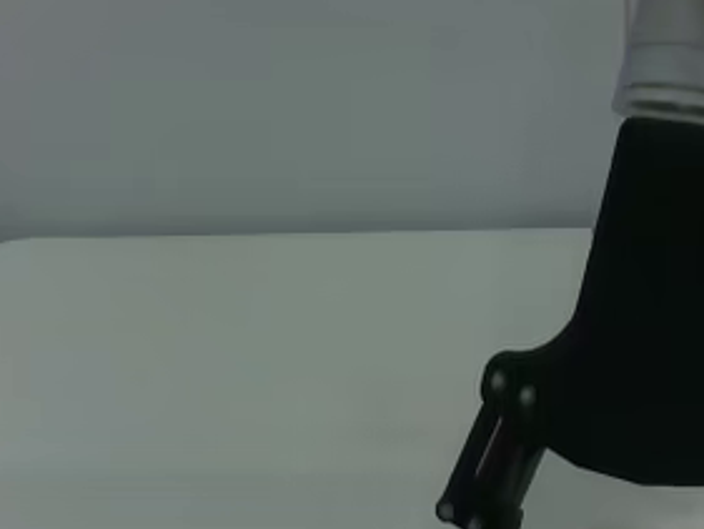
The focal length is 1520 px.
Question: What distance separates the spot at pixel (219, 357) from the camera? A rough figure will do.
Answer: 729mm.

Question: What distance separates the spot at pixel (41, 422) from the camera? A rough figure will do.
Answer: 667mm.

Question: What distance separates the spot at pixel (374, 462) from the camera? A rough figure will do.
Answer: 615mm.

